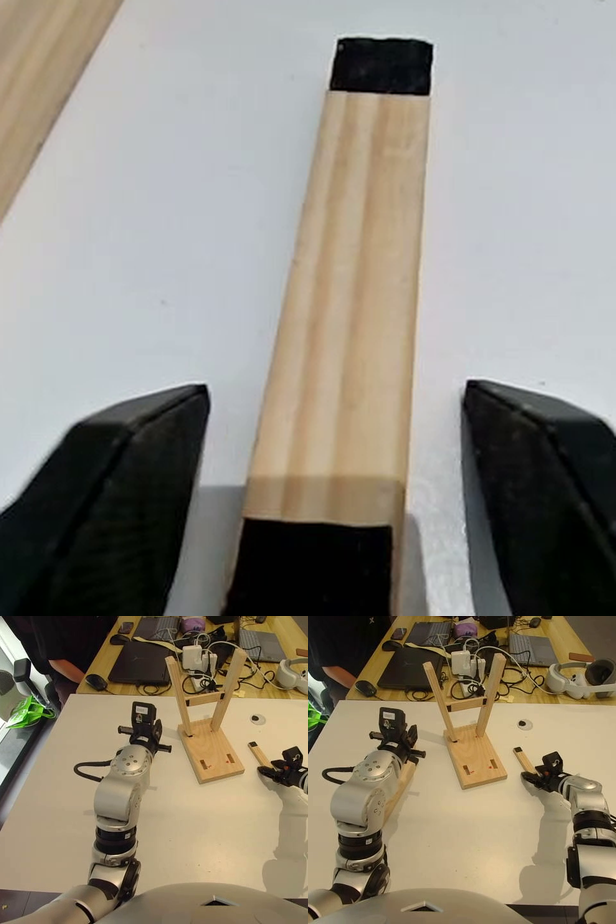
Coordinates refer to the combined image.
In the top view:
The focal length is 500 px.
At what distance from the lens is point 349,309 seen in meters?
0.098

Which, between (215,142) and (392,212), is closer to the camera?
(392,212)

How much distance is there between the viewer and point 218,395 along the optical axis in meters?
0.102

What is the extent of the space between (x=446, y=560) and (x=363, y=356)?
1.53 inches

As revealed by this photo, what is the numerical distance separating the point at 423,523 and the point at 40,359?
0.276 ft

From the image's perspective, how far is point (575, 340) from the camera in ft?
0.333

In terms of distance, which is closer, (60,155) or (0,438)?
(0,438)

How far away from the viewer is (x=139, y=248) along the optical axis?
0.120 metres

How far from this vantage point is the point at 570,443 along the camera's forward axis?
64 millimetres

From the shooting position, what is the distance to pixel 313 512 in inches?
3.05

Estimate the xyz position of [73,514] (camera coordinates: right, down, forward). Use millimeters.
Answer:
(-28, 24, 58)

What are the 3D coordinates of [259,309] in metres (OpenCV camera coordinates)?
(-0.010, 0.001, 0.111)

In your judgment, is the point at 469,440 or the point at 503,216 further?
the point at 503,216

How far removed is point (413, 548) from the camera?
3.30 inches

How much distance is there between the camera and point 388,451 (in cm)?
8.2

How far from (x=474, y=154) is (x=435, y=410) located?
2.61 inches

